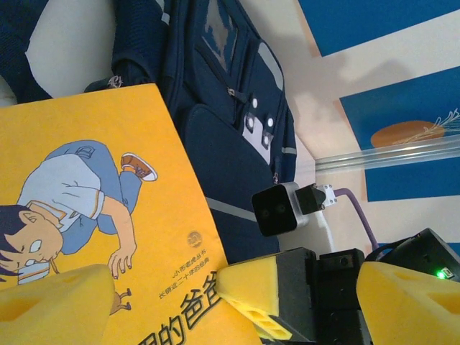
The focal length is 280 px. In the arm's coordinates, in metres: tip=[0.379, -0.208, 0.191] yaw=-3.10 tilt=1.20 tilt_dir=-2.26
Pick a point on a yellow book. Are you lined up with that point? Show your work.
Yellow book: at (108, 180)
Spot straight below the gripper: (52, 274)
Offset right in the picture ~ 0.006 m
Offset up in the picture ~ 0.048 m
Picture right, in the arm's axes = (cos(yaw), sin(yaw)) = (cos(-3.10), sin(-3.10)) = (-0.999, -0.042)
Picture up, in the arm's axes = (-sin(yaw), cos(yaw)) = (0.042, -0.999)
Move = offset right * picture right + offset up * picture up = 0.006 * (-0.999, -0.042) + 0.048 * (0.042, -0.999) = (-0.004, -0.048) m
New position = tip + move = (0.379, -0.208) + (-0.004, -0.048) = (0.375, -0.256) m
Length of the move = sqrt((-0.004)**2 + (-0.048)**2) = 0.048 m
Lined up (within 0.02 m)? 0.048 >= 0.02, so no
